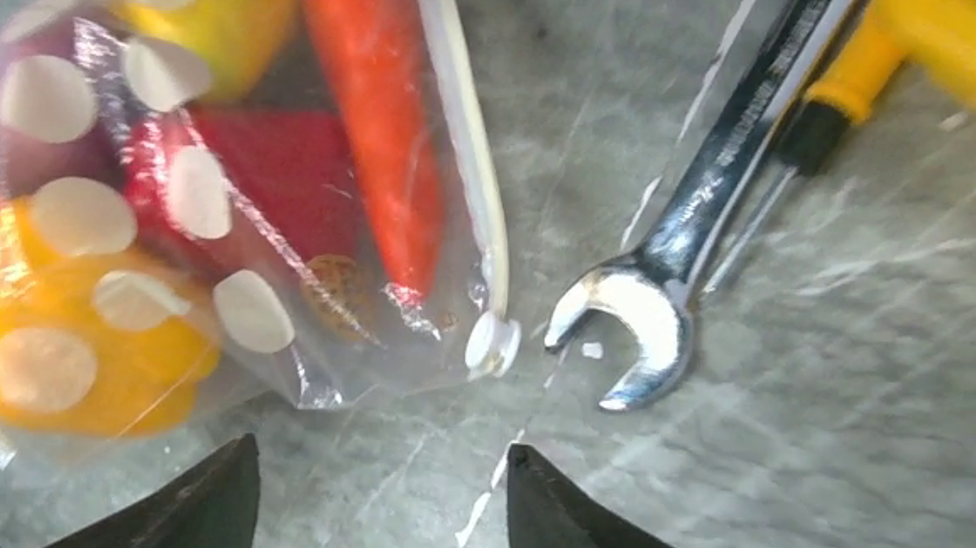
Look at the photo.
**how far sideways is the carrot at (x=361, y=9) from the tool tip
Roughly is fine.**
Left: 0.01 metres

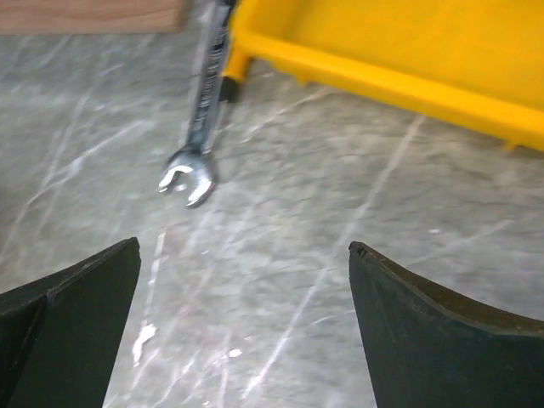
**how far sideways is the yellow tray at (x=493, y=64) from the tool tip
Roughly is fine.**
Right: 0.17 metres

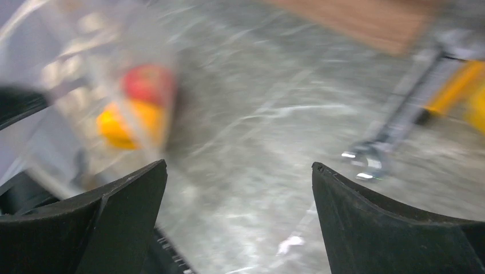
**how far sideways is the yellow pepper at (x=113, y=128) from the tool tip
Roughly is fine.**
Left: 0.17 metres

